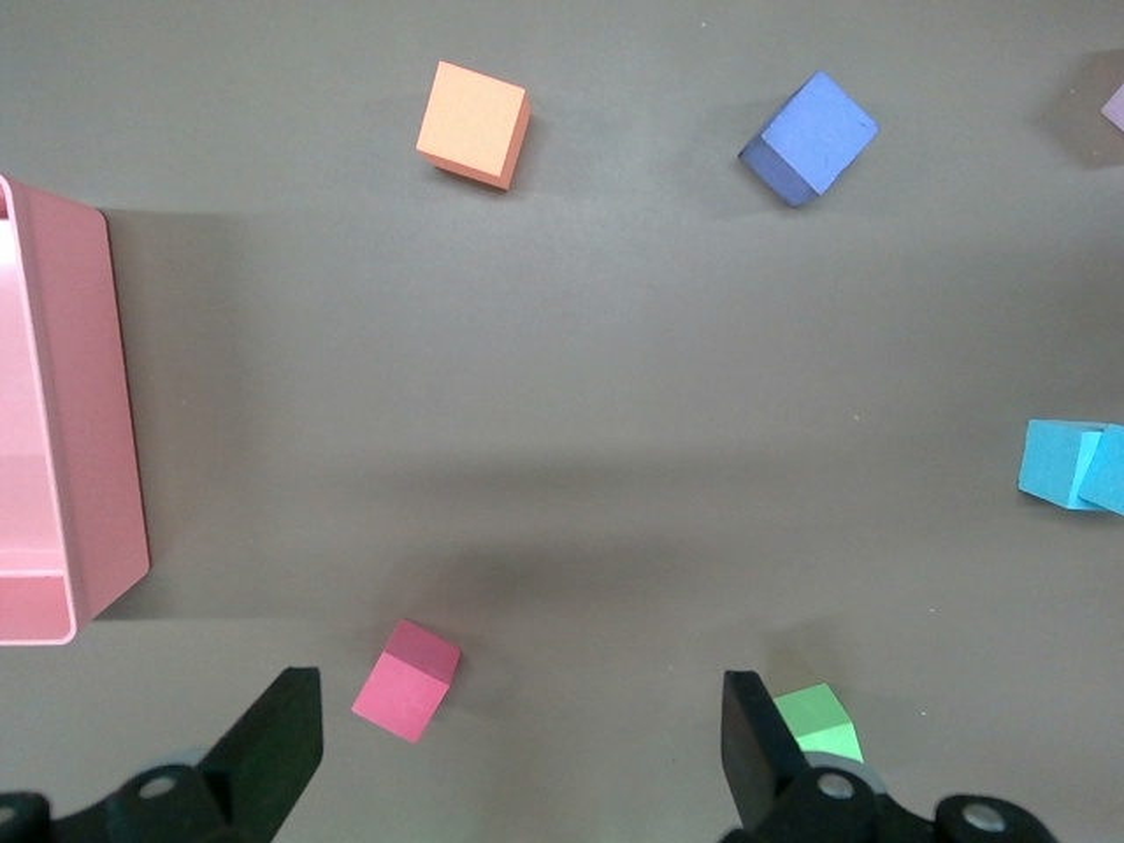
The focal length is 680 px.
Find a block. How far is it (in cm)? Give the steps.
Location: (810, 141)
Edges: (778, 112), (841, 170)
Apparent size = √((841 - 778)² + (170 - 112)²) = 86 px
Real size ≈ 5.9 cm
Depth = focal length × real size / apparent size = 680 × 5.9 / 86 = 46.7 cm
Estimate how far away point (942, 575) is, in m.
0.580
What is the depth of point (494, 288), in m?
0.537
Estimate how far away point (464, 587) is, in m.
0.581
